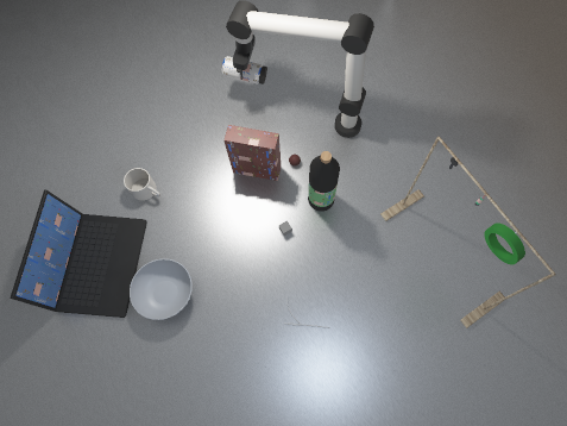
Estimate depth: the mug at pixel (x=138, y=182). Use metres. It's about 1.67 metres away.
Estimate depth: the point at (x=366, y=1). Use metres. It's about 1.93 metres away.
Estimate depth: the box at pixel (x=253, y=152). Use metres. It's about 1.51 metres away.
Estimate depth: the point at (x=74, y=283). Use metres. It's about 1.55 metres away.
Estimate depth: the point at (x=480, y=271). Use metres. It's about 1.54 metres away.
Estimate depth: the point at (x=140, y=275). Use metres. It's about 1.53 metres away.
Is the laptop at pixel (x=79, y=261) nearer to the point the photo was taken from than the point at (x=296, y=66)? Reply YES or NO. YES
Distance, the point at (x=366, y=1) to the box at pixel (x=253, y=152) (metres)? ~0.89 metres
